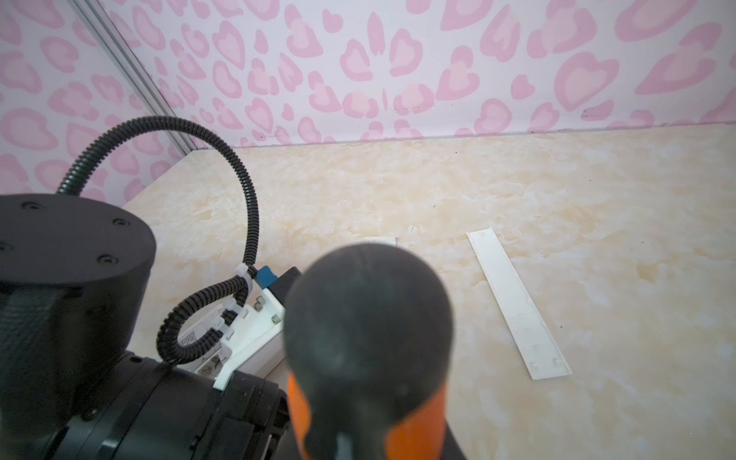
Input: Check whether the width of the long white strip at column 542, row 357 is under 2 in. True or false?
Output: True
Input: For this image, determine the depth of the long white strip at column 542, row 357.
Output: Approx. 208 mm
